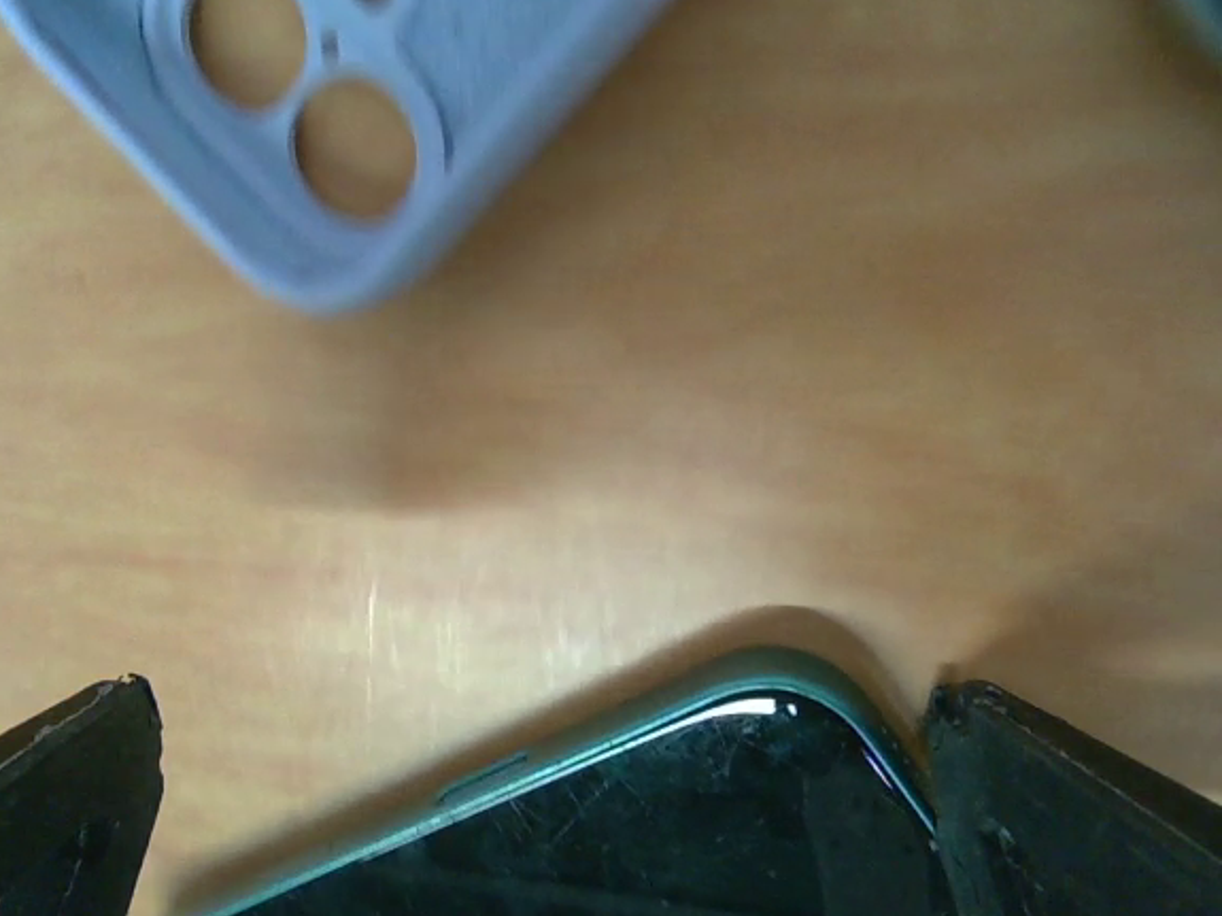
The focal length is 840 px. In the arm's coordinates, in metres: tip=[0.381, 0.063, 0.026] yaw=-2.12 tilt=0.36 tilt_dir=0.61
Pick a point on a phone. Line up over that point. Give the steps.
Phone: at (742, 806)
Spot straight below the gripper: (581, 652)
Offset right in the picture ≈ 0.022 m
Offset up in the picture ≈ -0.013 m
Picture right, in the arm's axes = (cos(yaw), sin(yaw)) = (cos(-2.12), sin(-2.12)) = (-0.522, -0.853)
Picture up, in the arm's axes = (-sin(yaw), cos(yaw)) = (0.853, -0.522)
Move = offset right × picture right + offset up × picture up = 0.022 × (-0.522, -0.853) + (-0.013) × (0.853, -0.522) = (-0.023, -0.012) m
Goal = tip + move = (0.381, 0.063) + (-0.023, -0.012) = (0.358, 0.051) m
Length of the move = √((-0.023)² + (-0.012)²) = 0.026 m
Already lined up (within 0.02 m)? 0.026 ≥ 0.02, so no
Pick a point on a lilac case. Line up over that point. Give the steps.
Lilac case: at (502, 22)
Spot straight below the gripper: (581, 652)
Offset right in the picture ≈ -0.006 m
Offset up in the picture ≈ 0.075 m
Picture right, in the arm's axes = (cos(yaw), sin(yaw)) = (cos(-2.12), sin(-2.12)) = (-0.522, -0.853)
Picture up, in the arm's axes = (-sin(yaw), cos(yaw)) = (0.853, -0.522)
Move = offset right × picture right + offset up × picture up = -0.006 × (-0.522, -0.853) + 0.075 × (0.853, -0.522) = (0.067, -0.034) m
Goal = tip + move = (0.381, 0.063) + (0.067, -0.034) = (0.448, 0.029) m
Length of the move = √(0.067² + (-0.034)²) = 0.075 m
Already lined up (within 0.02 m)? 0.075 ≥ 0.02, so no
